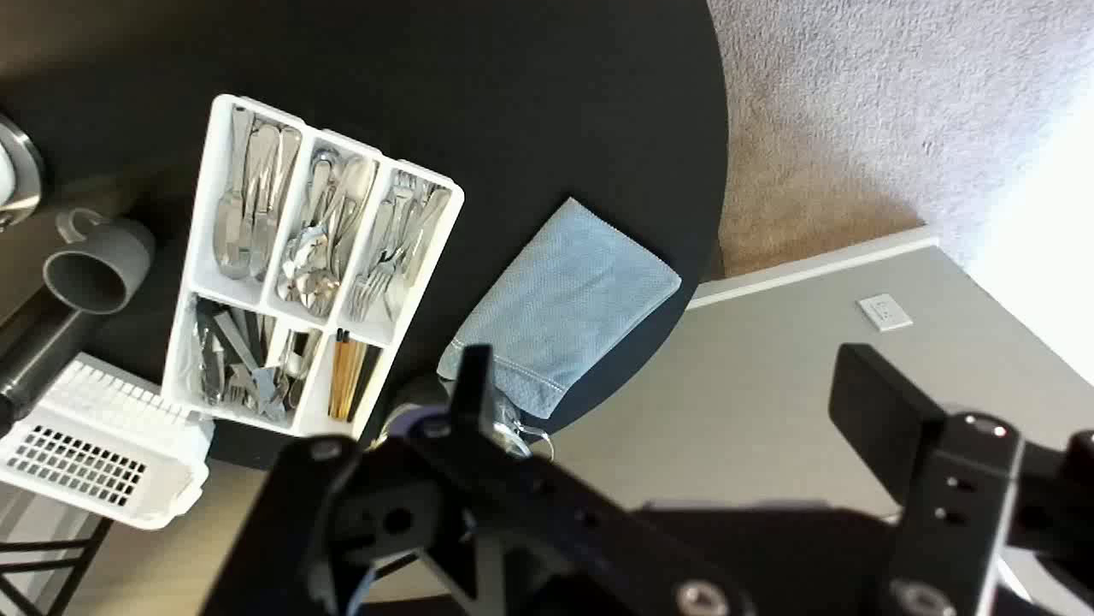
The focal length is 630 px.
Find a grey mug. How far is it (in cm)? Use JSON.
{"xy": [97, 266], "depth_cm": 75.3}
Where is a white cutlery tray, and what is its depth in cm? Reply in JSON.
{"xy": [248, 299], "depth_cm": 84.2}
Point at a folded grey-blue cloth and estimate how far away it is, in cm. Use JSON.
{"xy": [565, 299], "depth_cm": 90.2}
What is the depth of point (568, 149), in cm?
78.4
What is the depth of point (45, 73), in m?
0.690
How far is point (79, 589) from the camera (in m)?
1.467
